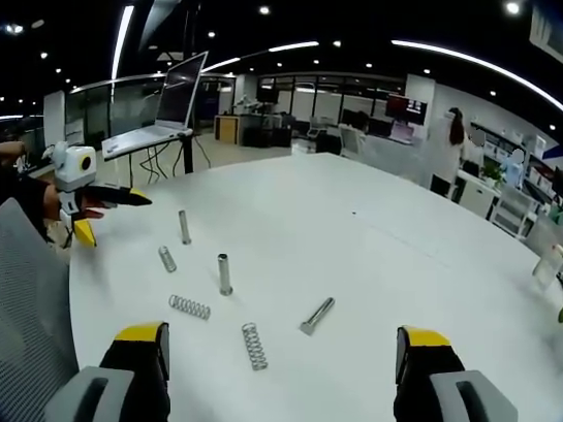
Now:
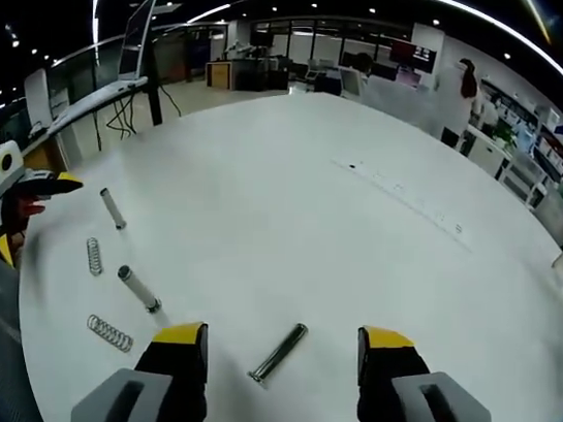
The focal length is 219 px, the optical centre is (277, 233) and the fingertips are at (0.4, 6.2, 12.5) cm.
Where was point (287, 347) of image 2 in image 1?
[324, 309]
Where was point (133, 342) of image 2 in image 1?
[210, 312]
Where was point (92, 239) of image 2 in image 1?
[163, 247]
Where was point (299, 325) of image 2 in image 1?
[330, 298]
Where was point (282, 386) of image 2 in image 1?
[323, 333]
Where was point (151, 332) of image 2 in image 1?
[225, 307]
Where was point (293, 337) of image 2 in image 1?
[327, 304]
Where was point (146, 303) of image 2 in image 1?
[222, 288]
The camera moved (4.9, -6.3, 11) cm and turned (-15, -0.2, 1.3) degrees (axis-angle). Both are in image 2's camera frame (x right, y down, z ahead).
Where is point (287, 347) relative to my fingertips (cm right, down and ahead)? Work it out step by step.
Same point in image 1: (324, 309)
Lens distortion: significant, but it mostly cancels in the depth
With the camera's turn undone = (324, 309) rotated by (15, 0.2, -1.3) degrees = (323, 248)
Parallax in y = 248 − 347 = -99 px
Pixels from centre = 248 − 233 = 15 px
Depth = (focal length × move down − pixels from centre × move ahead) ÷ parallax = (219 × (-6.3) − 15 × 11) ÷ (-99) = (-1379.7 − 165) ÷ (-99) = -1544.7 ÷ (-99) = 15.6 cm
Right of the camera ≈ 0.8 cm
Down from the camera ≈ 9.0 cm
Offset = (right, down, depth) − fingertips = (0.8, 9.0, 15.6) − (0.4, 6.2, 12.5) = (0.4, 2.8, 3.1) cm
Would the fingertips close on that exact spot? no
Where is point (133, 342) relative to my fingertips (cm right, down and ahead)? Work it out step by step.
Same point in image 1: (210, 312)
Lens distortion: too large to triangulate
Depth by eye ≈ 14.2 cm
Right of the camera ≈ -12.5 cm
Down from the camera ≈ 9.5 cm
Offset = (right, down, depth) − fingertips = (-12.5, 9.5, 14.2) − (0.4, 6.2, 12.5) = (-12.9, 3.3, 1.7) cm
Would the fingertips close on that exact spot? no
